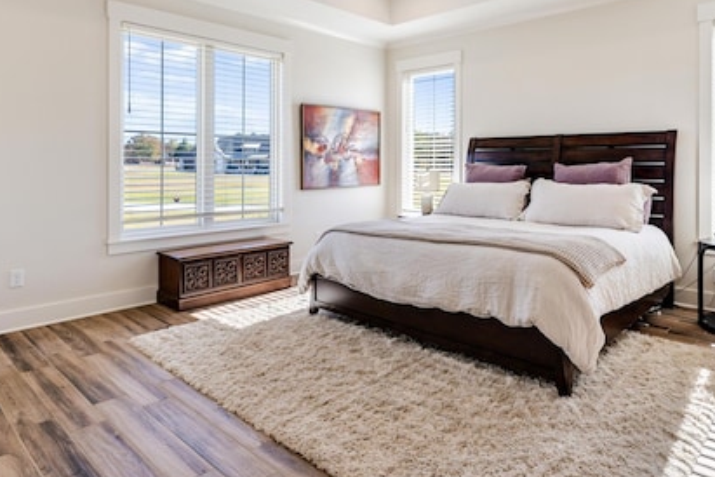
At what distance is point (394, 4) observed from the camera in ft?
17.3

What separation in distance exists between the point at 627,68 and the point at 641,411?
313 centimetres

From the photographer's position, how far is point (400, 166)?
627 centimetres

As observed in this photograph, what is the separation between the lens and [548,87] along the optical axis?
188 inches

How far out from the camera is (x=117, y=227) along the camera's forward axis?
4280mm

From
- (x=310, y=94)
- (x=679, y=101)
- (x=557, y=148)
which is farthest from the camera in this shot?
(x=310, y=94)

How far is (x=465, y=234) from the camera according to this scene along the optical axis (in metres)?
3.23

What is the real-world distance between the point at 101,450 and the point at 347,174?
408 cm

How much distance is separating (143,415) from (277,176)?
125 inches

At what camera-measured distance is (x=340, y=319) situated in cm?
388

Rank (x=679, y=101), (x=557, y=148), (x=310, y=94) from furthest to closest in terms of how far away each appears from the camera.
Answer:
(x=310, y=94), (x=557, y=148), (x=679, y=101)

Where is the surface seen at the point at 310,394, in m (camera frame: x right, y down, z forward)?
(-0.23, 0.78, 2.71)

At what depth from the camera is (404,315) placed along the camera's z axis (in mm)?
3344

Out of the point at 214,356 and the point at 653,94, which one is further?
the point at 653,94

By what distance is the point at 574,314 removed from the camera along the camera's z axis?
8.30ft

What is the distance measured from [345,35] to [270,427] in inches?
181

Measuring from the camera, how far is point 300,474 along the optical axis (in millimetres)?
2099

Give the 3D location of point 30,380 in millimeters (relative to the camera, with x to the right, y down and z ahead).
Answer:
(-1791, 761, 3022)

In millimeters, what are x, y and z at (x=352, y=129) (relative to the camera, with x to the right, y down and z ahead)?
(-48, -1304, 5888)

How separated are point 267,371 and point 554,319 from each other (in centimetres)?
160

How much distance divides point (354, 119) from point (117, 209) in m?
2.77

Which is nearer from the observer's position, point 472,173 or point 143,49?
point 143,49
